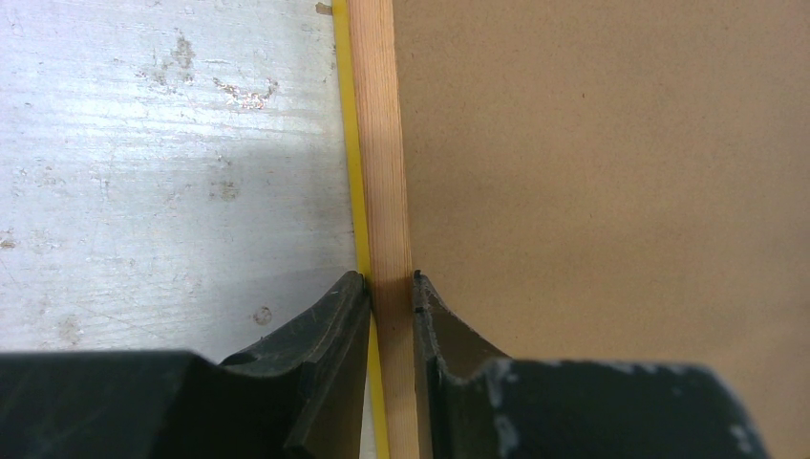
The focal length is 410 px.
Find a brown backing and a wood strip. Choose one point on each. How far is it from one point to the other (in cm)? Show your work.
Brown backing: pixel (606, 117), depth ≈ 17.4 cm
Wood strip: pixel (375, 85), depth ≈ 13.5 cm
Offset in the image plane ≈ 9.5 cm
Depth offset = 17.4 − 13.5 = 3.9 cm
Distance = √(offset in the image plane² + depth offset²) = √(9.5² + 3.9²) = 10.3 cm
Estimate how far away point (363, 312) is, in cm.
12.0
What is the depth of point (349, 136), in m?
0.143
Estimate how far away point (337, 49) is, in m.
0.140
